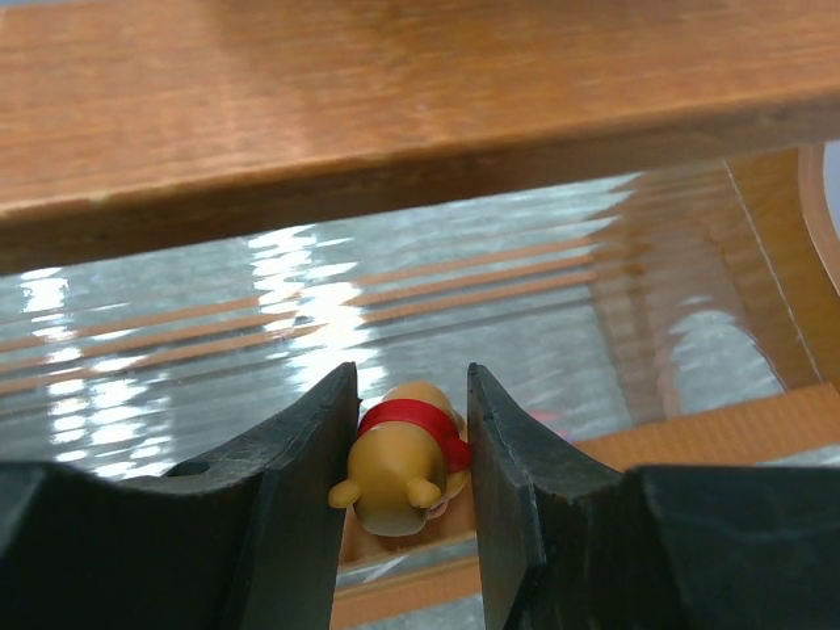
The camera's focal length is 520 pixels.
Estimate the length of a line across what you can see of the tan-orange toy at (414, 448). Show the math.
Actual size: about 3.6 cm
Edges: (362, 525), (448, 401)
Size in pixels = sqrt((448 - 362)^2 + (525 - 401)^2) = 151 px
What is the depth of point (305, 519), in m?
0.087
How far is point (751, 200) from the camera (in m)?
0.205
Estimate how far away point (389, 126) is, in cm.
4.0
